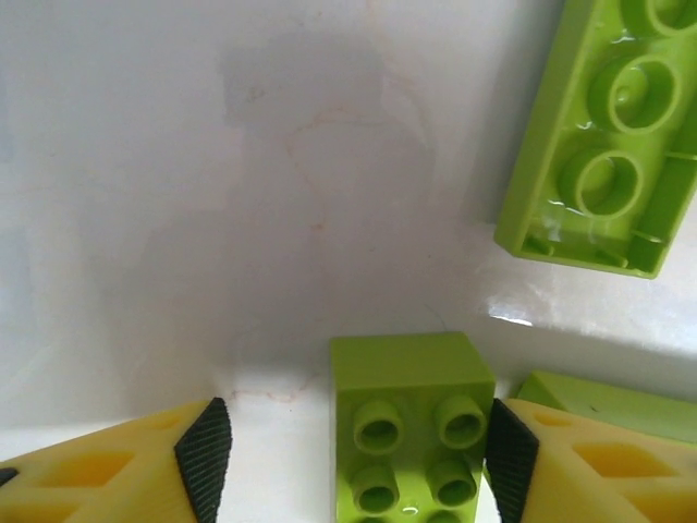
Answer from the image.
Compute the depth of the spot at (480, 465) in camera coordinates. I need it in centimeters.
8.9
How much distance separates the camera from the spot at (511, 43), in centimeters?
8.0
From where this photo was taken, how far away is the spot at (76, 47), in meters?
0.073
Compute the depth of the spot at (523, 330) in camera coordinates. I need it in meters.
0.102
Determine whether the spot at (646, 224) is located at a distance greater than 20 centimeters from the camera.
no
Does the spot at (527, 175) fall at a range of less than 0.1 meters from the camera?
yes
